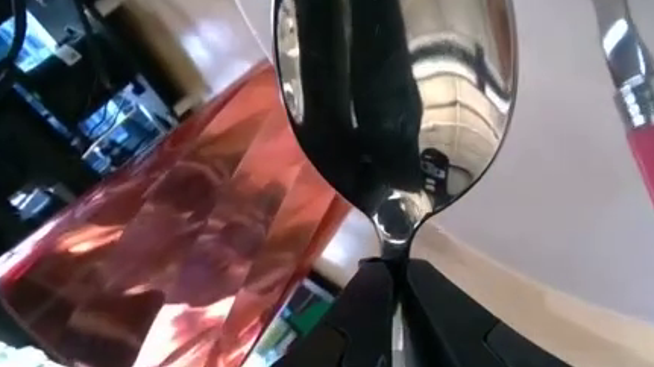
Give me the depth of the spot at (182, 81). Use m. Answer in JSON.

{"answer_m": 0.447}

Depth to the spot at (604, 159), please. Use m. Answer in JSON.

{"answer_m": 0.181}

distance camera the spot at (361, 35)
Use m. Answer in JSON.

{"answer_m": 0.094}

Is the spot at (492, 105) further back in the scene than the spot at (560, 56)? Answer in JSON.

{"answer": false}

